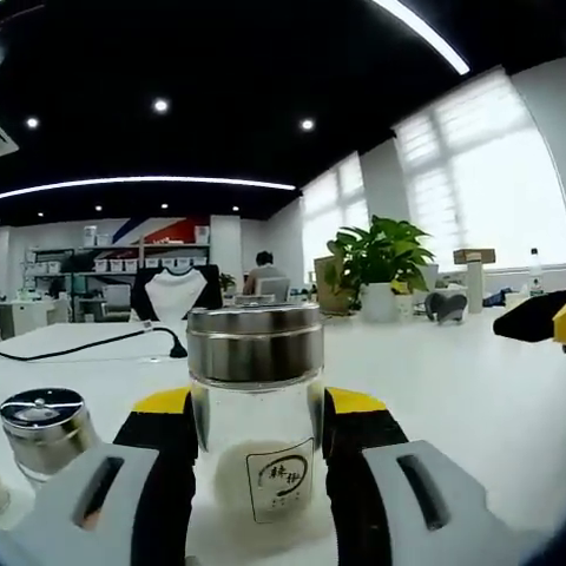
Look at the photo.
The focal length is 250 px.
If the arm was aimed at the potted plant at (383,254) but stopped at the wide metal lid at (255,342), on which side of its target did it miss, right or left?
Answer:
Left.
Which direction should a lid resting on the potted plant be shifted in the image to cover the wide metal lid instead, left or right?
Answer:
Left.
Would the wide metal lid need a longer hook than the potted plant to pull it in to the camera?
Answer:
No.
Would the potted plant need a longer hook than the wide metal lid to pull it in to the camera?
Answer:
Yes.
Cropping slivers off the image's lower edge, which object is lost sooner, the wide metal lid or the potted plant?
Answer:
The wide metal lid.
